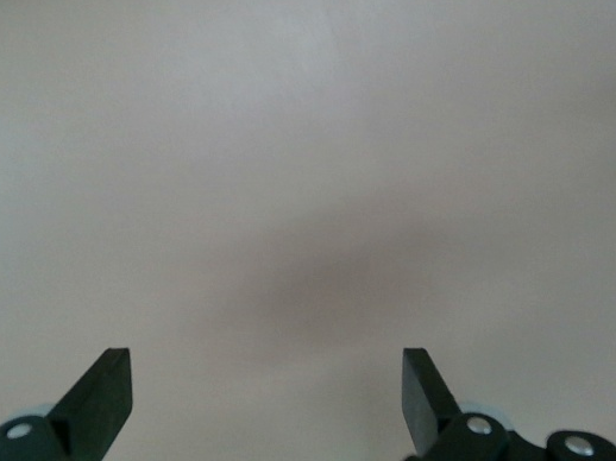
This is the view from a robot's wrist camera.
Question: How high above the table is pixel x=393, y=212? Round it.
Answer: 0 centimeters

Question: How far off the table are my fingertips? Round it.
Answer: 45 centimeters

